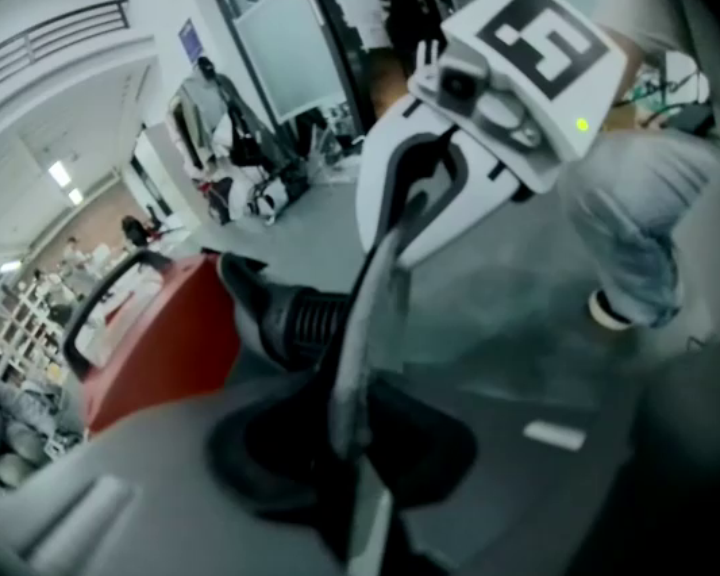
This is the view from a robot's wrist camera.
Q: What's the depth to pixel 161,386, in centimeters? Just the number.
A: 9.0
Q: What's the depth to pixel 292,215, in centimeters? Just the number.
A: 131.5
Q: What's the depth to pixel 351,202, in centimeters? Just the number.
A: 119.2
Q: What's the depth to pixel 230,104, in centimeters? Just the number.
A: 110.1
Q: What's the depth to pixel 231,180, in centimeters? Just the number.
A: 155.6
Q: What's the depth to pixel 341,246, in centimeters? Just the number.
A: 91.2
